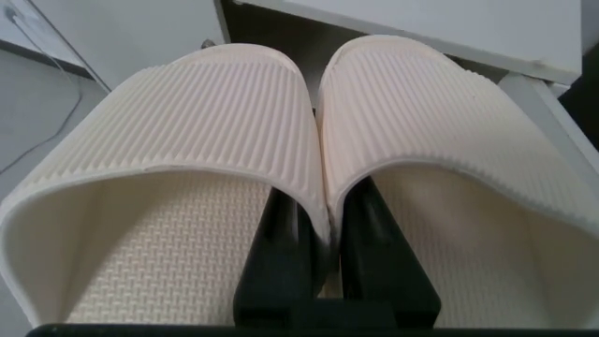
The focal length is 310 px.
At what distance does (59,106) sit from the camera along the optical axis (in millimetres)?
1179

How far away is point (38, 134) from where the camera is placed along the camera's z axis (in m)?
1.14
